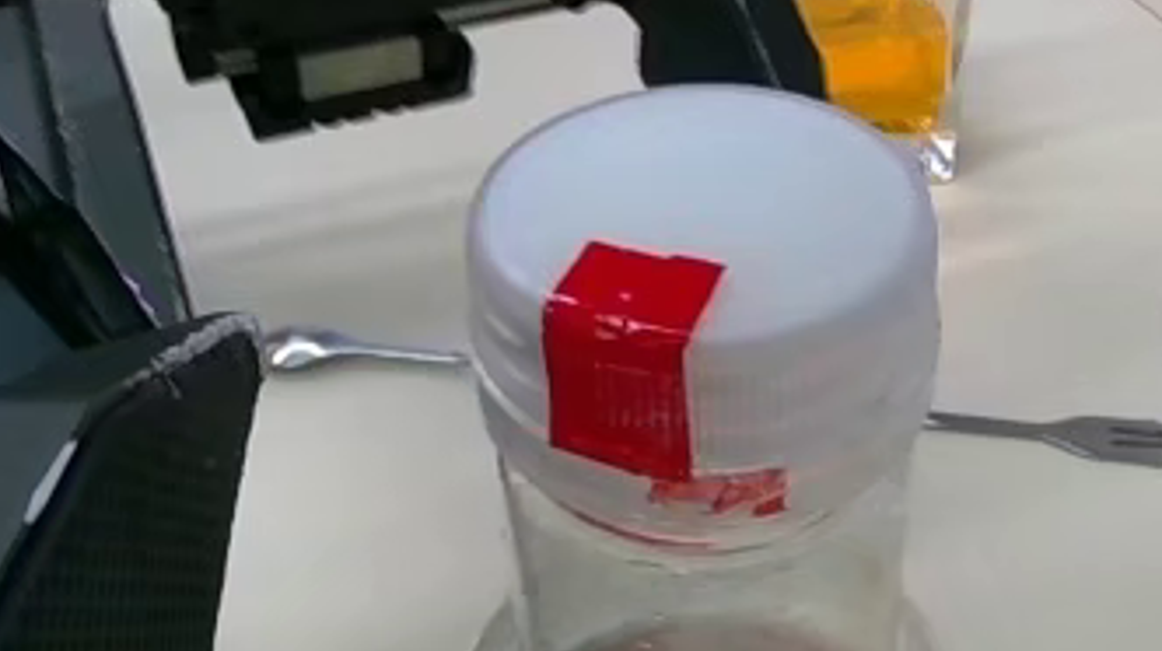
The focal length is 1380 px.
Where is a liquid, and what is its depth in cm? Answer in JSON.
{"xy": [880, 33], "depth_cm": 41.2}
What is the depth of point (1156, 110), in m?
0.477
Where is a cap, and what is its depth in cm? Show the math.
Pixel: (701, 257)
Edge pixels: (474, 313), (936, 313)
Size in pixels = 936 - 474 = 462 px
Physical size ~ 3.1 cm
Depth = focal length * physical size / size in pixels = 1380 * 3.1 / 462 = 9.3 cm
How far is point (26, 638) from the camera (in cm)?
6.3
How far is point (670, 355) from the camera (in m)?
0.086
